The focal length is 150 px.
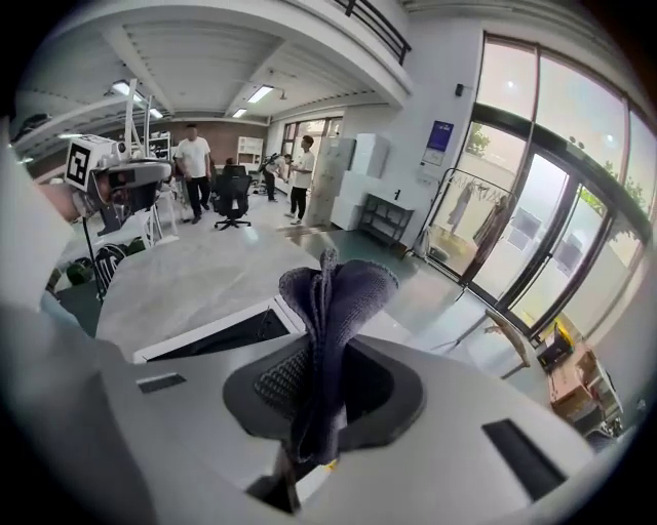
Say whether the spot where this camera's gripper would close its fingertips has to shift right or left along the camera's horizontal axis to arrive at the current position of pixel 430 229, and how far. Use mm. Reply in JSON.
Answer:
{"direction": "right", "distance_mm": 1507}

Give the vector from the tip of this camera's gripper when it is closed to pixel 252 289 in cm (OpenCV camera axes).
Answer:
(-18.5, 2.7, 25.6)

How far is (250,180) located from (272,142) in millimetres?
4198

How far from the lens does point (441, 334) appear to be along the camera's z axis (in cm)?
121.6

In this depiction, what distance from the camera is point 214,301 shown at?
302 mm

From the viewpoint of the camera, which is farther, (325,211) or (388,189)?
(325,211)

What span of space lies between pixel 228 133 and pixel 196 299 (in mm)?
6541

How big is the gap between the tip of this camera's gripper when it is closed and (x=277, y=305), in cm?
16.9

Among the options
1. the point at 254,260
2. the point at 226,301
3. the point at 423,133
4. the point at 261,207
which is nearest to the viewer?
the point at 226,301

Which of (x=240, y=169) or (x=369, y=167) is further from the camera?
(x=369, y=167)

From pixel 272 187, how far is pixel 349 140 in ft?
7.612

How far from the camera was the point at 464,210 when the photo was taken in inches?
67.73

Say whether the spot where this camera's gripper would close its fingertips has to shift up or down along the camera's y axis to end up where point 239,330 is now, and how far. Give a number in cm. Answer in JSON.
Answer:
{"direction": "down", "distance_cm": 5.4}

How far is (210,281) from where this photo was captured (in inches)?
13.63

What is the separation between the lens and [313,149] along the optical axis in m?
3.852

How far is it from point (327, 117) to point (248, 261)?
443.1 cm

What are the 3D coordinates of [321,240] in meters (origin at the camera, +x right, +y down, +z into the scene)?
(-0.104, -0.251, 2.252)

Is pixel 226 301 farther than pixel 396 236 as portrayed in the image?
No

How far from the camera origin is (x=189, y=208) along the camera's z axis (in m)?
2.734

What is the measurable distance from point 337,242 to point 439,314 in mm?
1613

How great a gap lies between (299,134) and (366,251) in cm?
452.2

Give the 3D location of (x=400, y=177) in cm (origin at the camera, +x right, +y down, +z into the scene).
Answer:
(112.2, -124.7, 215.5)

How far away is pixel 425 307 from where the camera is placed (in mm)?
1495

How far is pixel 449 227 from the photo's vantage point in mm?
1991

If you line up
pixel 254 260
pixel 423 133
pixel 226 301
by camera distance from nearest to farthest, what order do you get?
pixel 226 301 < pixel 254 260 < pixel 423 133

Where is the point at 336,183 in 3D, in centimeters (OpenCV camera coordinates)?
(13.1, -135.8, 267.2)

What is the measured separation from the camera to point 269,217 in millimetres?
3031
